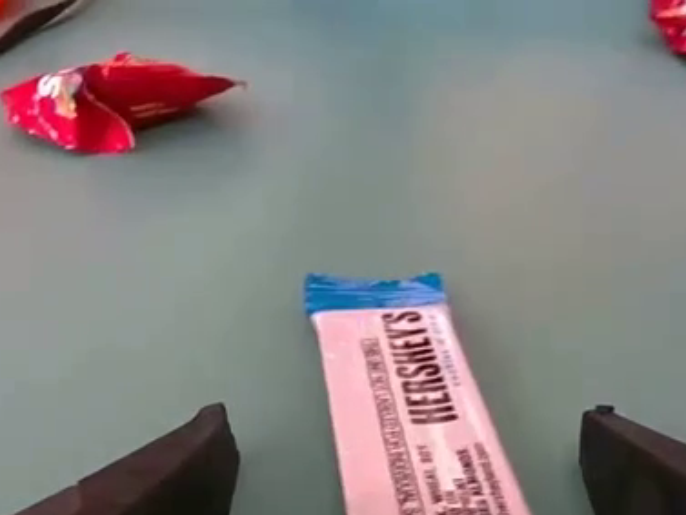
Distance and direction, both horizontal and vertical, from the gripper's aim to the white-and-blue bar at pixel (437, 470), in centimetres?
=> Right 0.4 cm, down 0.1 cm
